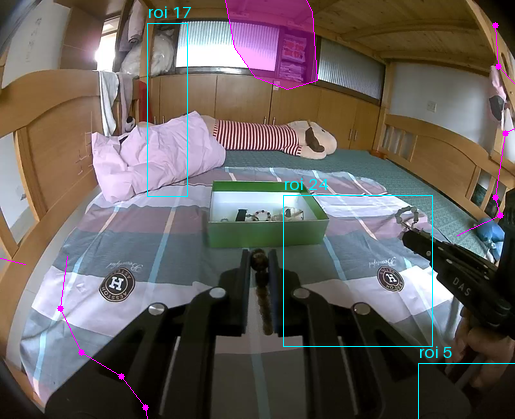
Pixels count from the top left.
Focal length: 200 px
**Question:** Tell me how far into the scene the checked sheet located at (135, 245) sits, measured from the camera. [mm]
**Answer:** Depth: 394 mm.

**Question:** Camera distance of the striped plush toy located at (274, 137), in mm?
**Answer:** The striped plush toy located at (274, 137) sits about 1131 mm away.

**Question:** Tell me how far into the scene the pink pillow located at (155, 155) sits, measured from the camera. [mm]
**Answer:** Maybe 622 mm.

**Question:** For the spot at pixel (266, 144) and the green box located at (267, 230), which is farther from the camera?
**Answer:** The spot at pixel (266, 144) is deeper.

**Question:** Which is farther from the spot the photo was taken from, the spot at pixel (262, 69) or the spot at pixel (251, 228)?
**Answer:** That would be the spot at pixel (262, 69).

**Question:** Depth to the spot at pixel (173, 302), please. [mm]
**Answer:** Looks like 292 mm.

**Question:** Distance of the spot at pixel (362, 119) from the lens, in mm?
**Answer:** Approximately 1437 mm.

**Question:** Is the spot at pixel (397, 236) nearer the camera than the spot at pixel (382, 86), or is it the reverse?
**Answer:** Looks like the spot at pixel (397, 236).

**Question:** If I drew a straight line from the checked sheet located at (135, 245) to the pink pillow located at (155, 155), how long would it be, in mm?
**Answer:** About 362 mm, straight-line.

